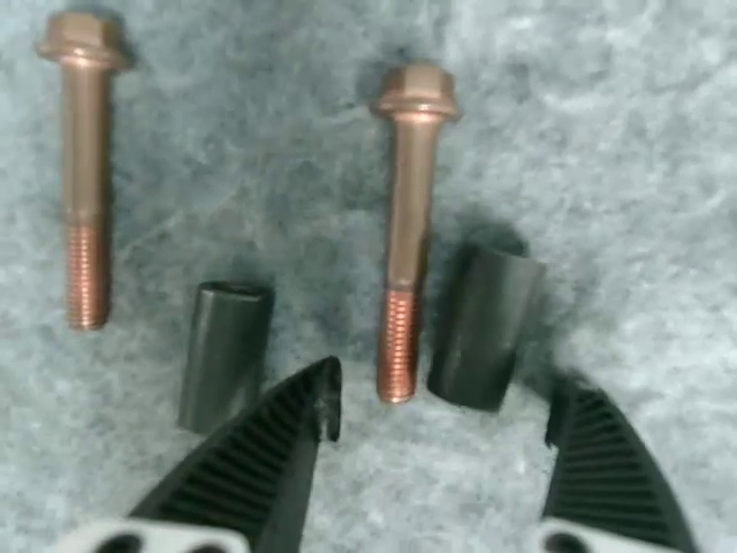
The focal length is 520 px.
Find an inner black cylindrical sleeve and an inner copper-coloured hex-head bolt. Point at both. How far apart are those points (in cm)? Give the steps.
Inner black cylindrical sleeve: pixel (484, 327), depth ≈ 11.0 cm
Inner copper-coloured hex-head bolt: pixel (410, 219), depth ≈ 11.5 cm
Gap in the image plane ≈ 2.8 cm
Depth gap = 11.5 − 11.0 = 0.5 cm
Distance = √(gap in the image plane² + depth gap²) = √(2.8² + 0.5²) = 2.8 cm
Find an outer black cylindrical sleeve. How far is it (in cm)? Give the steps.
Position in the image: (225, 357)
Edges: (186, 352), (262, 364)
Size in pixels = √((262 − 186)² + (364 − 352)²) = 77 px
Actual size ≈ 1.8 cm
Distance from the camera = focal length × actual size ÷ size in pixels = 520 × 1.8 ÷ 77 = 12.2 cm
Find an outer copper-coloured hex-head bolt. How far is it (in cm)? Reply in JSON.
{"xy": [82, 168], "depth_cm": 12.3}
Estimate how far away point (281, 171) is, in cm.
12.5
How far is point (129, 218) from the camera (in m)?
0.131
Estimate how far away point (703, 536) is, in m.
0.120
